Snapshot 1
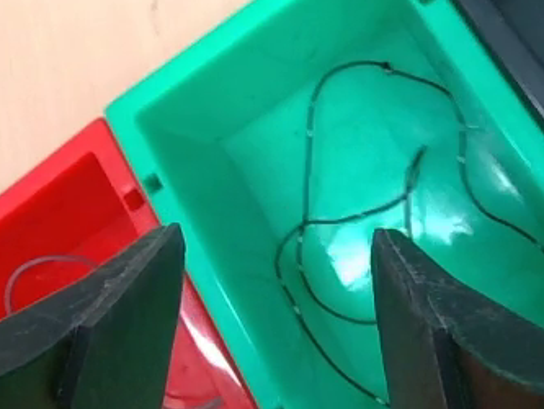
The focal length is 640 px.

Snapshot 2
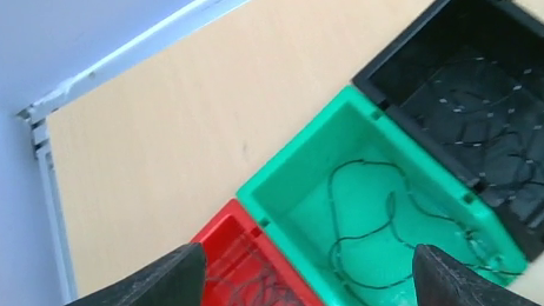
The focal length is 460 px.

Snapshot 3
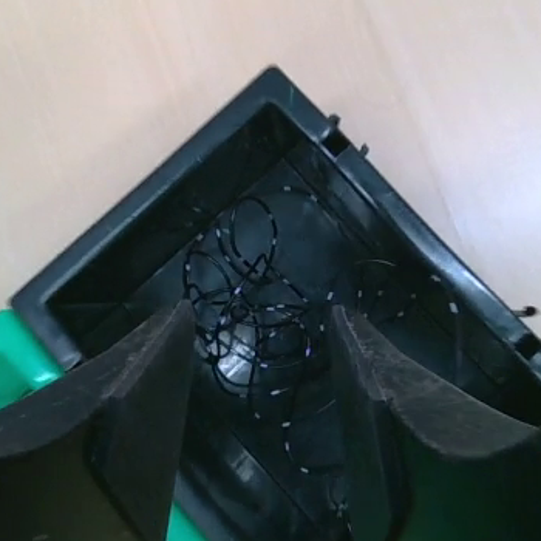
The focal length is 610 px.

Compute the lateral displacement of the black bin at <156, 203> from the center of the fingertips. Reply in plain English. The lateral offset of the black bin at <156, 203> from the gripper fingertips is 1.4 in to the left.
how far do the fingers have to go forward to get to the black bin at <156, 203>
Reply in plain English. The black bin at <156, 203> lies ahead of the gripper tips, along the gripper axis, by 2.2 in.
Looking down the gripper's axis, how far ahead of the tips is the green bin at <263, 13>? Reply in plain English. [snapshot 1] The gripper's remaining advance to be level with the green bin at <263, 13> is 3.9 in.
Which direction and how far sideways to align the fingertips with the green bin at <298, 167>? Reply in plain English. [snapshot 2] Laterally, the green bin at <298, 167> lies away from the gripper tips by 0.6 in to the left.
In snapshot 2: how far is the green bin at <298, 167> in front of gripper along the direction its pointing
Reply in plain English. Ignoring sideways offset, the green bin at <298, 167> is ahead of the fingertips along the gripper's axis by 6.7 in.
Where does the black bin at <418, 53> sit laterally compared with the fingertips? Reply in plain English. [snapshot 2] Measured sideways from the fingers, the position of the black bin at <418, 53> is 3.1 in to the right.
